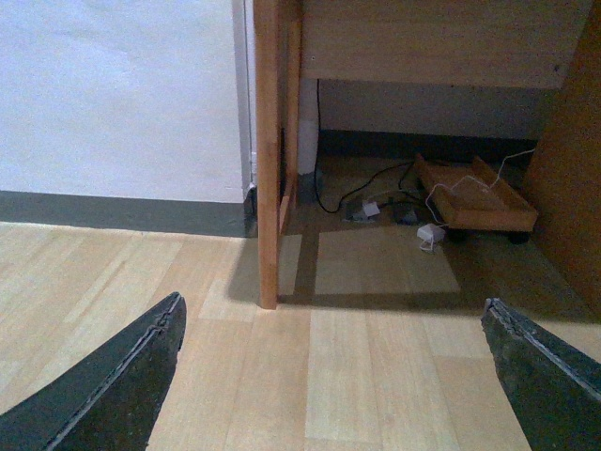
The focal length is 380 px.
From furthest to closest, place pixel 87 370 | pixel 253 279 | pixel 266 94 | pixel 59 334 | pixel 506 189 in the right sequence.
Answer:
1. pixel 506 189
2. pixel 253 279
3. pixel 59 334
4. pixel 266 94
5. pixel 87 370

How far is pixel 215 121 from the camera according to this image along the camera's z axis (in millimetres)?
1026

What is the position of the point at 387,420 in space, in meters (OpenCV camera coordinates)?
(0.141, 0.307, 0.604)

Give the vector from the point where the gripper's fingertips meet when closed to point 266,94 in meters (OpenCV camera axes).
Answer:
(-0.061, -0.233, 0.478)

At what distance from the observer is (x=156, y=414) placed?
0.086 m

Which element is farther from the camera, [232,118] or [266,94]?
[232,118]

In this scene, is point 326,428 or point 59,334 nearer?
point 326,428

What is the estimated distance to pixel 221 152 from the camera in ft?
3.533

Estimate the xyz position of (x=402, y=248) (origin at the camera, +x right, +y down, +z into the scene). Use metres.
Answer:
(0.281, 0.048, 1.031)

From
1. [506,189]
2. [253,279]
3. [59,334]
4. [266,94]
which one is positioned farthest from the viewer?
[506,189]

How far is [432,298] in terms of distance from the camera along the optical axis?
0.862 metres

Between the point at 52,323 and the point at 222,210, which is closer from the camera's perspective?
the point at 52,323

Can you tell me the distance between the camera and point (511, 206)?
3.597 feet

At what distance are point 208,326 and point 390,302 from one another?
0.404 meters

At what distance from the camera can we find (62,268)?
3.083 ft

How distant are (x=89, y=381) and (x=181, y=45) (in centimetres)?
100.3

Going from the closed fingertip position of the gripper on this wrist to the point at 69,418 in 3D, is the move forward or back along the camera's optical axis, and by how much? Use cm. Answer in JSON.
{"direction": "back", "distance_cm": 4.2}

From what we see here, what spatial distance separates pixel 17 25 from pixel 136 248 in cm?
60.4

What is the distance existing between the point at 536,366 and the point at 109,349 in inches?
3.53

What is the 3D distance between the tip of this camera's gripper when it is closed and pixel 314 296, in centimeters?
76.8

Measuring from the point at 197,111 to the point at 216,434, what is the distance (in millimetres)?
786

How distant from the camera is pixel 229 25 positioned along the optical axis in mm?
881

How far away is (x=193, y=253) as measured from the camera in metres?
0.997

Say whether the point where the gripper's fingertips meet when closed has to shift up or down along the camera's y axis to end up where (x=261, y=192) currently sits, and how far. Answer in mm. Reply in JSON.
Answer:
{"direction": "up", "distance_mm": 90}

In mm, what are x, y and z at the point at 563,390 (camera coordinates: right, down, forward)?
(52, 32, 74)

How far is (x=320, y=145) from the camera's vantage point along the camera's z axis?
5.117ft

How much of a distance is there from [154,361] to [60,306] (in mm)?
903
